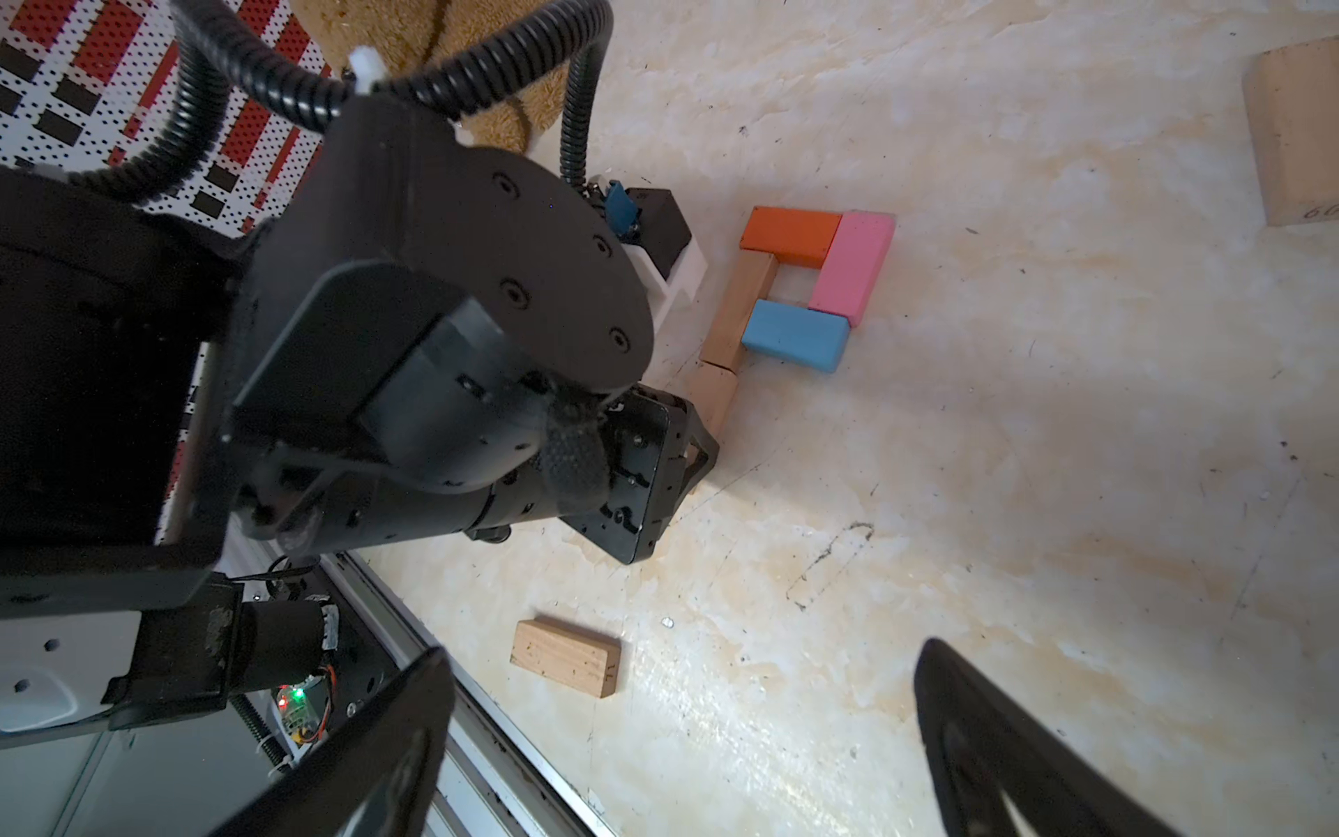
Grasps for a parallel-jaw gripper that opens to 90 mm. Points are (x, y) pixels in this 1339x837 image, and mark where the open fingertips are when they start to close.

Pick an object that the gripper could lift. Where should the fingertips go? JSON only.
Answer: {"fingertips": [[561, 697], [576, 612]]}

